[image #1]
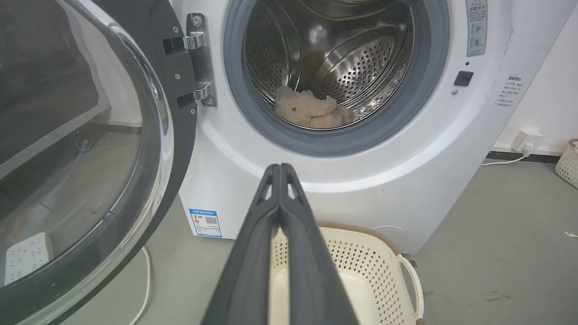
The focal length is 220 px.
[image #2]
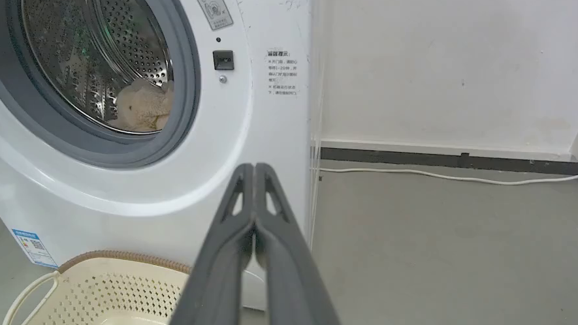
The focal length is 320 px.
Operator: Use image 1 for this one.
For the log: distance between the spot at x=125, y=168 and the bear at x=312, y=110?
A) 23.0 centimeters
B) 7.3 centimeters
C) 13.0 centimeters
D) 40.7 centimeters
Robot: D)
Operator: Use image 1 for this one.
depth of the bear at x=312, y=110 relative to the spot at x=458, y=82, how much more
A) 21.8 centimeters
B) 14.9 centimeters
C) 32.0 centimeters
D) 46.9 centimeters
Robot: A)
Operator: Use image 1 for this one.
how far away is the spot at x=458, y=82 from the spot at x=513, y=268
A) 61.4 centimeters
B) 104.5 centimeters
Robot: A)
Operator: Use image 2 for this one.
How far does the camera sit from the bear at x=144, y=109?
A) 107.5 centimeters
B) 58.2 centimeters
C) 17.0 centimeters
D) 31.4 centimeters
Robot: B)
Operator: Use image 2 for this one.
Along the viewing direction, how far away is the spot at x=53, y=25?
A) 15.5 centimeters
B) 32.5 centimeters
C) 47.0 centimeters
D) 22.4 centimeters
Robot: C)
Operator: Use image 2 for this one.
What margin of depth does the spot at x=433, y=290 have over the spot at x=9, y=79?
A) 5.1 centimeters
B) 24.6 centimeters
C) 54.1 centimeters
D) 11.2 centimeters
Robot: B)
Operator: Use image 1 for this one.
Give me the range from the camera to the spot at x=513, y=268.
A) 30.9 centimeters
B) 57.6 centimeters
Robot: B)
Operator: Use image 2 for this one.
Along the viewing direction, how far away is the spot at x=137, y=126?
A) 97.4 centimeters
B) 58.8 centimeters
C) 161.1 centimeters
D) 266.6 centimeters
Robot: B)
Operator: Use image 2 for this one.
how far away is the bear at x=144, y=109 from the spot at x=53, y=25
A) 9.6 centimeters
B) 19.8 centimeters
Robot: B)
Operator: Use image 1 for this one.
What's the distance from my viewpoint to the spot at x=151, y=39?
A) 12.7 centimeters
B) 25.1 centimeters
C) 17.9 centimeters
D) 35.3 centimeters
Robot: B)
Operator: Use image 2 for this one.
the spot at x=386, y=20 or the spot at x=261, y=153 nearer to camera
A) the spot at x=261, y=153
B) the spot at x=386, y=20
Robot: A)
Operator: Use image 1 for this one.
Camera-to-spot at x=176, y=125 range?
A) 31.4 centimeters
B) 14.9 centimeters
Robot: A)
